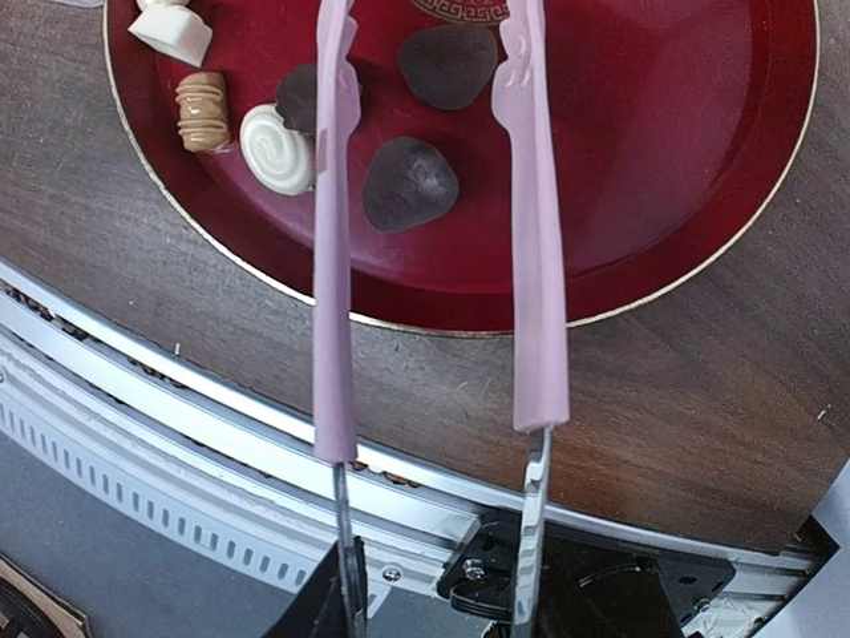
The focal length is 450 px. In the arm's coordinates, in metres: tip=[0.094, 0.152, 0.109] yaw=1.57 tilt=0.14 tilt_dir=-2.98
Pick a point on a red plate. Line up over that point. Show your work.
Red plate: at (680, 100)
Spot straight below the gripper: (443, 377)
Gap right in the image ≈ 0.102 m
Gap up in the image ≈ 0.119 m
Image right, in the arm's axes = (cos(yaw), sin(yaw)) = (cos(1.57), sin(1.57)) = (0.001, 1.000)
Image up, in the arm's axes = (-sin(yaw), cos(yaw)) = (-1.000, 0.001)
Move = gap right × image right + gap up × image up = 0.102 × (0.001, 1.000) + 0.119 × (-1.000, 0.001) = (-0.119, 0.102) m
Target = tip + move = (0.094, 0.152) + (-0.119, 0.102) = (-0.025, 0.254) m
Distance to move = √((-0.119)² + 0.102²) = 0.157 m
Lined up to begin with (within 0.02 m)? 0.157 ≥ 0.02, so no
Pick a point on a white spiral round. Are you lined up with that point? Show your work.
White spiral round: at (275, 152)
Spot straight below the gripper: (443, 377)
Gap right in the image ≈ -0.059 m
Gap up in the image ≈ 0.095 m
Image right, in the arm's axes = (cos(yaw), sin(yaw)) = (cos(1.57), sin(1.57)) = (0.001, 1.000)
Image up, in the arm's axes = (-sin(yaw), cos(yaw)) = (-1.000, 0.001)
Move = gap right × image right + gap up × image up = -0.059 × (0.001, 1.000) + 0.095 × (-1.000, 0.001) = (-0.095, -0.059) m
Target = tip + move = (0.094, 0.152) + (-0.095, -0.059) = (-0.001, 0.093) m
Distance to move = √((-0.095)² + (-0.059)²) = 0.112 m
Lined up (within 0.02 m)? 0.112 ≥ 0.02, so no
